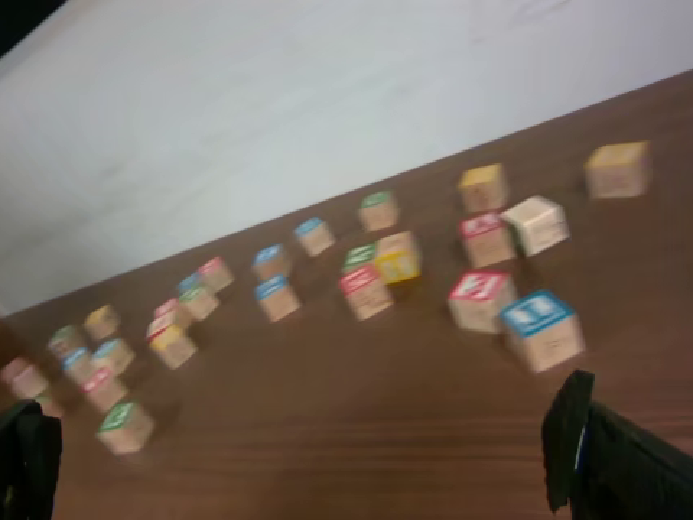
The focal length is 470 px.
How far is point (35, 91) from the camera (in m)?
0.689
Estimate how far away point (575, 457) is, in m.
0.082
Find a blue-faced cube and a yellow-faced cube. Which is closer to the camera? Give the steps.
Blue-faced cube: pixel (540, 319), depth ≈ 27.2 cm
Yellow-faced cube: pixel (482, 187), depth ≈ 43.4 cm
Depths: 27.2 < 43.4
Closer to the camera: blue-faced cube
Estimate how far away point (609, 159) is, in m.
0.362
